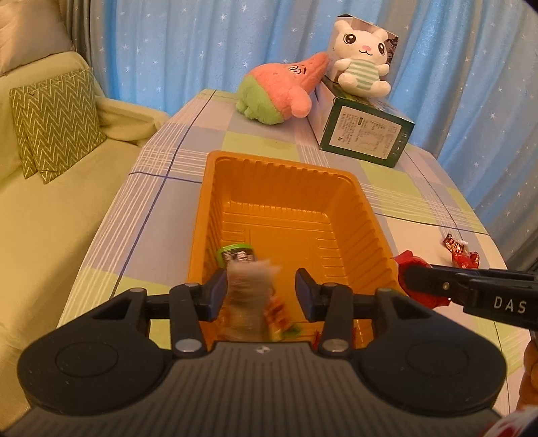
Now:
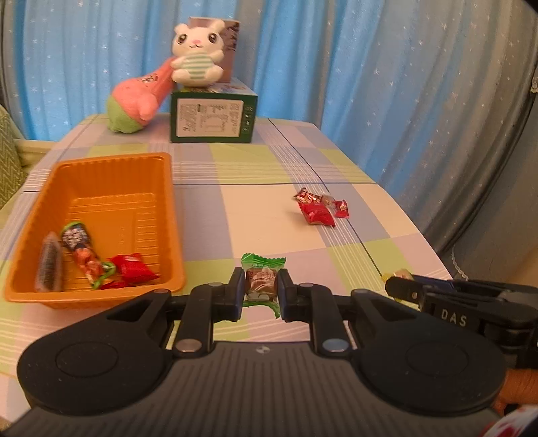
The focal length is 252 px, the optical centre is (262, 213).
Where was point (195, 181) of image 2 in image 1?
hidden
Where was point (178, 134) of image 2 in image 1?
[331, 143]
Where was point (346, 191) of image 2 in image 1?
[472, 240]
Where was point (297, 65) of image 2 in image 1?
[426, 91]
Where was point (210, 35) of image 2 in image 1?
[380, 45]
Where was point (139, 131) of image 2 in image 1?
[278, 124]
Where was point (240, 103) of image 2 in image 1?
[399, 127]
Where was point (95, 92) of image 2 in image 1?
[204, 64]
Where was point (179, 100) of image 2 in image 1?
[343, 107]
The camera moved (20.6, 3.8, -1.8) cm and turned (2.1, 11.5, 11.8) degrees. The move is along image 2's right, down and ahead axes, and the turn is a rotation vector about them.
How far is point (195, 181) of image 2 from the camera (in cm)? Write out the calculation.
Match in image 1: hidden, so can't triangulate
Depth ≈ 45.4 cm
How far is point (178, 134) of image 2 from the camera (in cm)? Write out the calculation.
Match in image 1: (331, 143)
Lens distortion: too large to triangulate
Depth ≈ 54.6 cm
